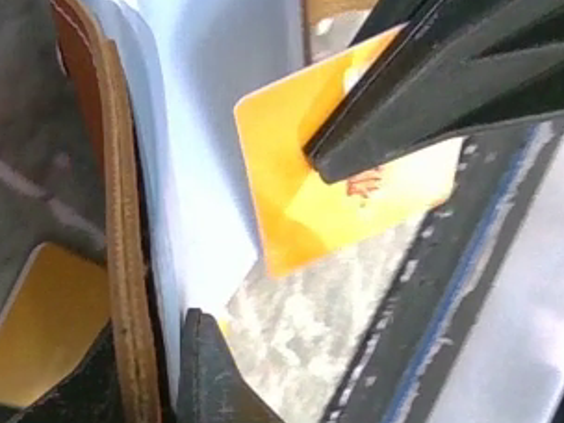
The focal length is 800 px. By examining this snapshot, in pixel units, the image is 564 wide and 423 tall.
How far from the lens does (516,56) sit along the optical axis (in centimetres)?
15.3

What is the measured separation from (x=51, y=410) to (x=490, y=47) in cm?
10.4

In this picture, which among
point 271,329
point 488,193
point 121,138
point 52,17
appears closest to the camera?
point 121,138

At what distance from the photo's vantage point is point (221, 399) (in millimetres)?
97

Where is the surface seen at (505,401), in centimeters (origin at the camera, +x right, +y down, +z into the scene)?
(16.1, 13.9, 59.5)

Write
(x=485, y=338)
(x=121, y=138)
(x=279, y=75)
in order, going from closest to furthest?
(x=121, y=138)
(x=279, y=75)
(x=485, y=338)

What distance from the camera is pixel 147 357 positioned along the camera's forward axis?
0.099 m

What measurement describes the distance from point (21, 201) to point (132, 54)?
0.048 m

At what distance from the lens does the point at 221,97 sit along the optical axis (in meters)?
0.174

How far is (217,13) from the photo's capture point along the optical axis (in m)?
0.166

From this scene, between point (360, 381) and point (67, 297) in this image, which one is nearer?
point (67, 297)

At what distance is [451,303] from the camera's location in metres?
0.396

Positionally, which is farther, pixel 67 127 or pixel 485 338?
pixel 485 338

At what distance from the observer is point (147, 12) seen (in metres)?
0.148

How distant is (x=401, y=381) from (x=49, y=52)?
274mm

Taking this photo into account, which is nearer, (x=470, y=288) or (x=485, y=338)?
(x=470, y=288)

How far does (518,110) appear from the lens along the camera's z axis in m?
0.170

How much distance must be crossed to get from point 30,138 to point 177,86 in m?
0.031

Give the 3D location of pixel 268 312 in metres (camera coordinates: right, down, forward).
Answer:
(-0.005, 0.032, 0.254)

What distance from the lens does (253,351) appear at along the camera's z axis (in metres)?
0.255

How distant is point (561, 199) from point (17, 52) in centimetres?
43.8

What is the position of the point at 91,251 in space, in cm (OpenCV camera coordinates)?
(-4.3, 0.9, 17.7)

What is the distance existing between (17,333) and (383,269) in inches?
7.33
